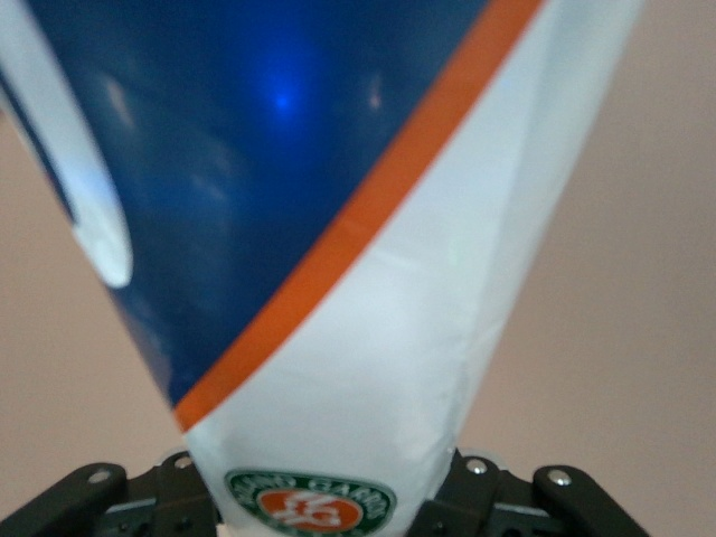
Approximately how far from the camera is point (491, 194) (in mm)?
195

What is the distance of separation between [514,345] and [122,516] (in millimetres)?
220

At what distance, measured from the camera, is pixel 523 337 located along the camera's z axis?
26.3 centimetres

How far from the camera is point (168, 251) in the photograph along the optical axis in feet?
0.542

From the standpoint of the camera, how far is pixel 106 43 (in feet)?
0.486

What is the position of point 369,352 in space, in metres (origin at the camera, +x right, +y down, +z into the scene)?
(0.003, 0.025, 0.136)

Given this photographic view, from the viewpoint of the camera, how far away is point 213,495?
103mm

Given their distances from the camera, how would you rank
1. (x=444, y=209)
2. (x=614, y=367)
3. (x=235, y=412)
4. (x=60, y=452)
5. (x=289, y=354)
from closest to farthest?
(x=235, y=412) → (x=289, y=354) → (x=444, y=209) → (x=614, y=367) → (x=60, y=452)

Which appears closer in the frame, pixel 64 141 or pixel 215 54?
pixel 215 54

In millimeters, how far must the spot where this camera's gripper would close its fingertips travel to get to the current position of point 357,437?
59

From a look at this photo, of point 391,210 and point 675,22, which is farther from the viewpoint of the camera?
point 675,22

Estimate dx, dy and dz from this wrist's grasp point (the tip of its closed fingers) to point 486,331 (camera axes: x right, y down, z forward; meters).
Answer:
(0.086, -0.027, 0.097)

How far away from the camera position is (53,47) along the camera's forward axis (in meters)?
0.159

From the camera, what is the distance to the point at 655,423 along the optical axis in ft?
0.821

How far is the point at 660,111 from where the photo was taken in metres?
0.256

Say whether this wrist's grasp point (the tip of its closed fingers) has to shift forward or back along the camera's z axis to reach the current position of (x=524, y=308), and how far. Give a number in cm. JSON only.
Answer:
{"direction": "forward", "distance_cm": 9.9}

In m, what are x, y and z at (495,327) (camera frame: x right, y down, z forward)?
(0.081, 0.033, 0.263)

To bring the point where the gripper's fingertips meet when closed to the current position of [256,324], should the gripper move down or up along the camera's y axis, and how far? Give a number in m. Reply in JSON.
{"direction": "up", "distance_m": 0.044}

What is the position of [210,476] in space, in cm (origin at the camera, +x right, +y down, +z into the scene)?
(-3.7, 4.9, 10.5)

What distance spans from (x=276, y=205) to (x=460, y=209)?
7.0 cm

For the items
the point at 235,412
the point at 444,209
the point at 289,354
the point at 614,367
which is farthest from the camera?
the point at 614,367

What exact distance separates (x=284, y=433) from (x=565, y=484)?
0.224 feet

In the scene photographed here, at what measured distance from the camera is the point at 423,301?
5.98 inches

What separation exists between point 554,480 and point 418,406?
0.039 meters

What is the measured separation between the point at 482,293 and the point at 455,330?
51 millimetres

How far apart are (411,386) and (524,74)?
14.7 centimetres
